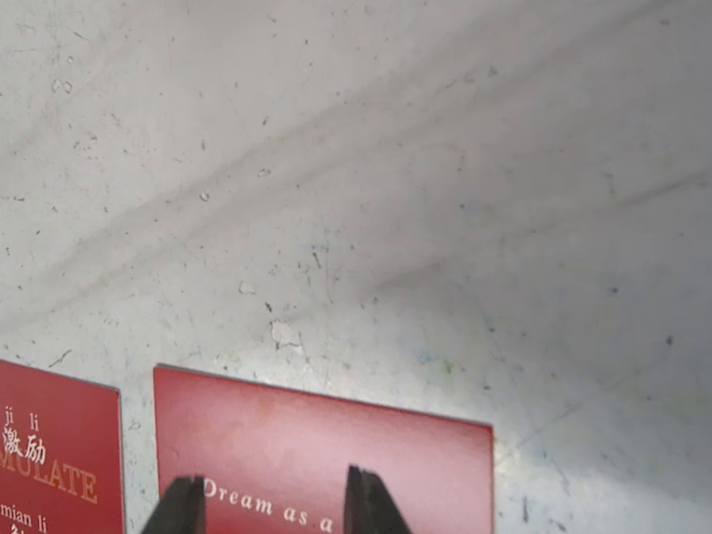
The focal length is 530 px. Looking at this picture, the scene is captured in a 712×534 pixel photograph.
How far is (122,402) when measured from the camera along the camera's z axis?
171mm

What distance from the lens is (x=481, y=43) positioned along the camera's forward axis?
11.9 centimetres

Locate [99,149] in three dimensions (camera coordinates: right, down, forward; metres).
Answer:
(-0.083, -0.035, 0.156)

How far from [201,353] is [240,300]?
2.2cm

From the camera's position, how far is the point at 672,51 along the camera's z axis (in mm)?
110

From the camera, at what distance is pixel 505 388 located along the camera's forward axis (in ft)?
0.43

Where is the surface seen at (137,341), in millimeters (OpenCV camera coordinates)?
(-71, 22, 165)

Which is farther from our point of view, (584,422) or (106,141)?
(106,141)

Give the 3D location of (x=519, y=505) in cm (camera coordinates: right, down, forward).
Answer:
(3.6, 5.0, 13.6)

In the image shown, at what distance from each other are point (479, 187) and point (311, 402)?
2.72 inches

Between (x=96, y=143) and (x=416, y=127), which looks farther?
(x=96, y=143)

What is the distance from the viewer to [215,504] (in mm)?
165

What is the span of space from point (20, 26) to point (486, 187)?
158 mm

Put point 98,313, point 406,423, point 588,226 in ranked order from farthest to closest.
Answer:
point 98,313 > point 406,423 > point 588,226

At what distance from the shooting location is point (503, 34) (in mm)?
118

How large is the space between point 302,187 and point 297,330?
0.04m

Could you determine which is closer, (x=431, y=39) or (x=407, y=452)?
(x=431, y=39)

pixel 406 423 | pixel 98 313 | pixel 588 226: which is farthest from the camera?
pixel 98 313

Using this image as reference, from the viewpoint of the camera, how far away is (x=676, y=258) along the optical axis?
11.7 cm

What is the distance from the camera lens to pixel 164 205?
0.501 ft

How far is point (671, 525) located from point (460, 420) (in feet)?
0.14

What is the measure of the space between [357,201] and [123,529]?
0.439 ft

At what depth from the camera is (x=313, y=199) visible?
0.14 metres
